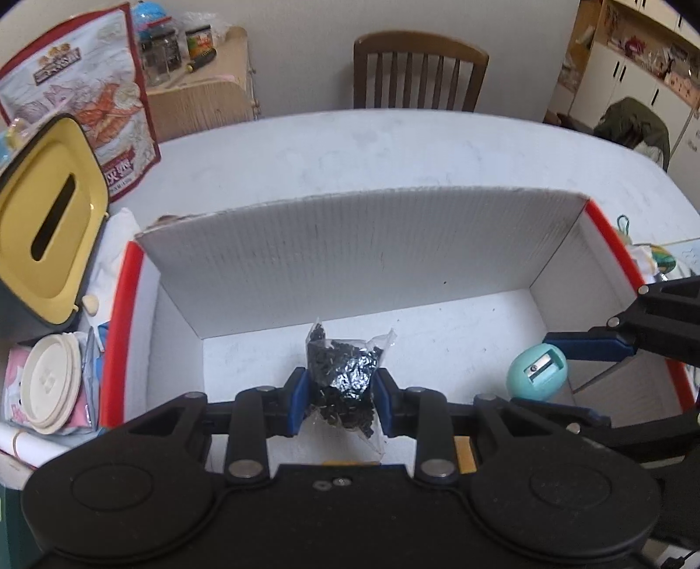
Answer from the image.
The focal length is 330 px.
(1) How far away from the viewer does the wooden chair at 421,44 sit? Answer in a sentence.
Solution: The depth is 0.745 meters.
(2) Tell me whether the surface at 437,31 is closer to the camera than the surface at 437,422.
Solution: no
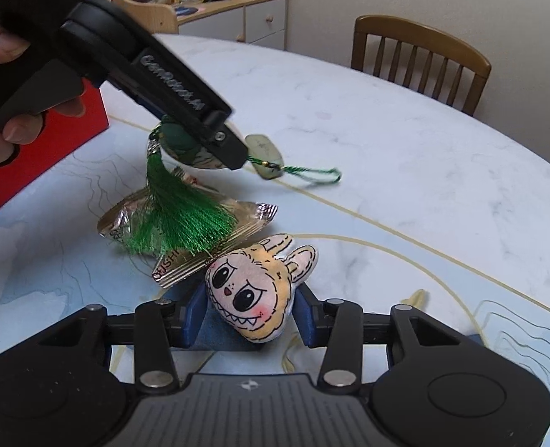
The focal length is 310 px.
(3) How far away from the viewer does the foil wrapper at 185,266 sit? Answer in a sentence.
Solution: The depth is 0.164 meters.
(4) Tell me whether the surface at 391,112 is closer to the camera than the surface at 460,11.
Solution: yes
